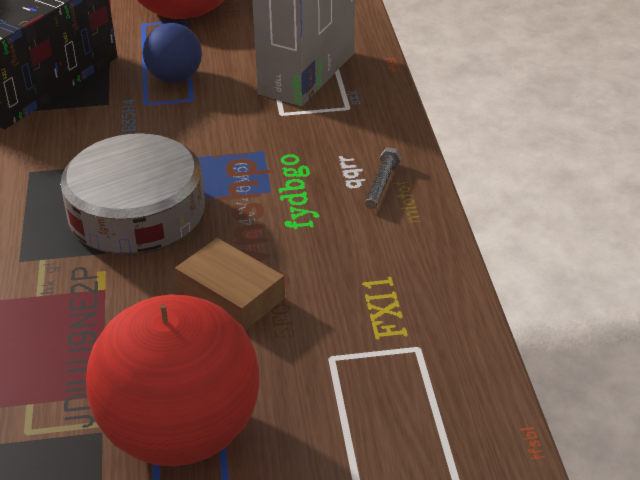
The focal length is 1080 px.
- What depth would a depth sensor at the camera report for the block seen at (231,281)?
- 23.8 in
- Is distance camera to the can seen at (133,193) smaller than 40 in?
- Yes
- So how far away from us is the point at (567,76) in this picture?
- 85.0 in
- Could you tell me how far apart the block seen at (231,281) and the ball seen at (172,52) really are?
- 9.2 in
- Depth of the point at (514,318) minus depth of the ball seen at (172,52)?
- 34.0 in
